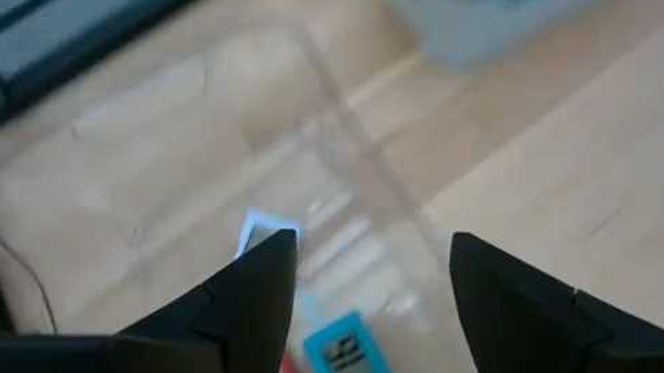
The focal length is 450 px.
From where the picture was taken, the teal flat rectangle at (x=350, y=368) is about 24.4 centimeters away.
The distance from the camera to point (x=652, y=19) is 29.2 centimeters.
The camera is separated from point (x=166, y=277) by 28.2 centimeters.
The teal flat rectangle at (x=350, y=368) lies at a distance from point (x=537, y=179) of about 15.7 centimeters.
